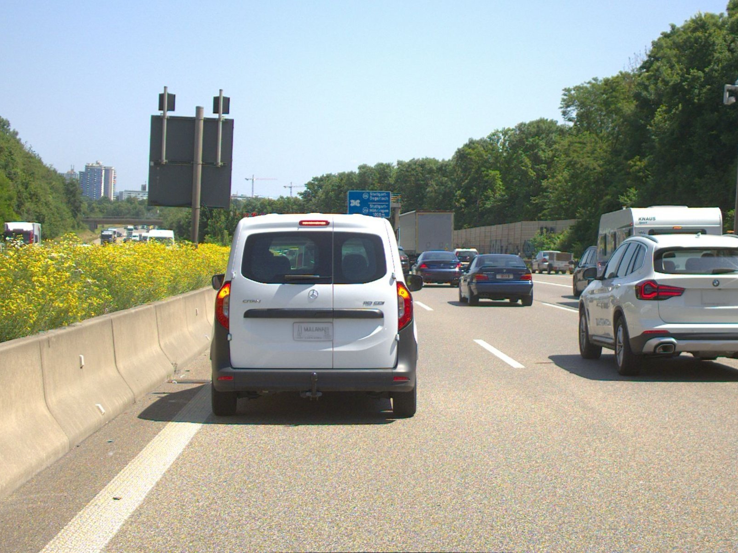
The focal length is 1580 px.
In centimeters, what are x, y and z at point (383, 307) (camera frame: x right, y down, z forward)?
(12, 25, 1295)

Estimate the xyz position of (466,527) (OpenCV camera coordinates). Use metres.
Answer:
(0.53, 1.36, 8.61)

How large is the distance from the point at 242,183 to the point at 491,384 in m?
18.1

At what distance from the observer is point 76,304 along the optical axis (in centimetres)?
1310

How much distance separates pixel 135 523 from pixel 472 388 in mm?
8671

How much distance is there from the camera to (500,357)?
70.3 ft

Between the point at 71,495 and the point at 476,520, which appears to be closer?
the point at 476,520

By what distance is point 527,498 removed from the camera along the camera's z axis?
9.63 m

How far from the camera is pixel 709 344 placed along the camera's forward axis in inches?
687

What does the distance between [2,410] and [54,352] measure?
178cm

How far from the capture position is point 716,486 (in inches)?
402

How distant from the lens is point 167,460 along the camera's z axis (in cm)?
1109

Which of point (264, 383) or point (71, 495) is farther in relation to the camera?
point (264, 383)

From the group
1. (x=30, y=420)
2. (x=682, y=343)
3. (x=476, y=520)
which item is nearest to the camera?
(x=476, y=520)

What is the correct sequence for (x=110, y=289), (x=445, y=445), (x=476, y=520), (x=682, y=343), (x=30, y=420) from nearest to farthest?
(x=476, y=520) < (x=30, y=420) < (x=445, y=445) < (x=110, y=289) < (x=682, y=343)

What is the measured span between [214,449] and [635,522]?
3.97 meters

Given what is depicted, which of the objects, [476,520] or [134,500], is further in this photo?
[134,500]

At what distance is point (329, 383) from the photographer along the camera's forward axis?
42.3 ft

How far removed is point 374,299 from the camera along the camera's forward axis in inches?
511

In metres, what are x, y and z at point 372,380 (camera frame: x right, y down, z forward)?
(0.03, 0.84, 12.84)

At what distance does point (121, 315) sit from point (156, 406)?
108 cm

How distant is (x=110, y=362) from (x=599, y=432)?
168 inches

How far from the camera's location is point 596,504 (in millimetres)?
9372
